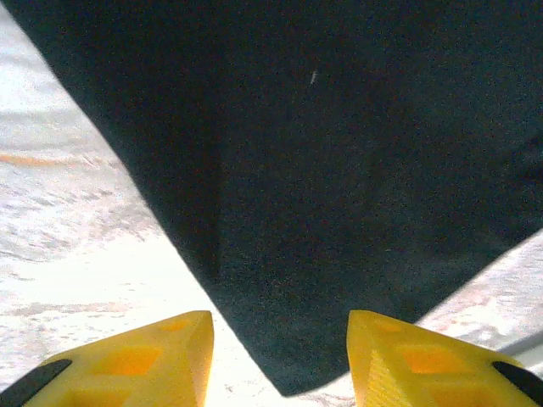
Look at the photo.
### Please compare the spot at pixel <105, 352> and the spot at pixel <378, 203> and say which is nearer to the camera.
The spot at pixel <105, 352>

